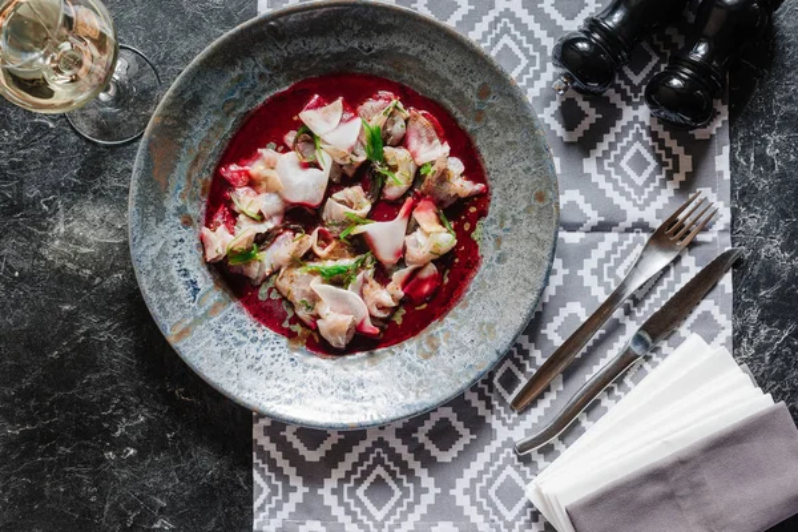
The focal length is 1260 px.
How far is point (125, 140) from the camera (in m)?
0.864
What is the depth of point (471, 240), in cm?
84.7
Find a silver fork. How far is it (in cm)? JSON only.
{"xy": [628, 287], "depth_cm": 84.6}
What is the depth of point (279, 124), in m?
0.854
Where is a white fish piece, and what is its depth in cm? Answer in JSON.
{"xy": [277, 256], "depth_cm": 84.0}
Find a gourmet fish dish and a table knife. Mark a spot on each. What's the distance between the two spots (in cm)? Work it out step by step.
Gourmet fish dish: pixel (347, 213), depth ≈ 83.5 cm
Table knife: pixel (637, 346), depth ≈ 84.5 cm
Difference across the image ≈ 21.3 cm
Depth difference = 84.5 - 83.5 = 1.0 cm
Straight-line distance = √(difference across the image² + depth difference²) = √(21.3² + 1.0²) = 21.3 cm
